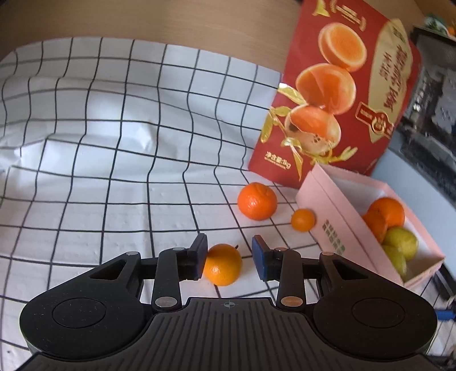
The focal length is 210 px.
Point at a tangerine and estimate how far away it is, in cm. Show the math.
Pixel: (257, 201)
Endpoints: (239, 193), (275, 210)
Apparent size = √((275 - 239)² + (210 - 193)²) = 40 px
Real size ≈ 4.6 cm
Depth = focal length × real size / apparent size = 210 × 4.6 / 40 = 24.1 cm
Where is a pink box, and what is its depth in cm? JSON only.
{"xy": [339, 195], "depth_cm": 22.0}
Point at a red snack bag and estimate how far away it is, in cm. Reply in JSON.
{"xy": [344, 92], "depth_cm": 24.5}
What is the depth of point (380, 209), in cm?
26.3
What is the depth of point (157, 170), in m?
0.25
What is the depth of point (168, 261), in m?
0.09
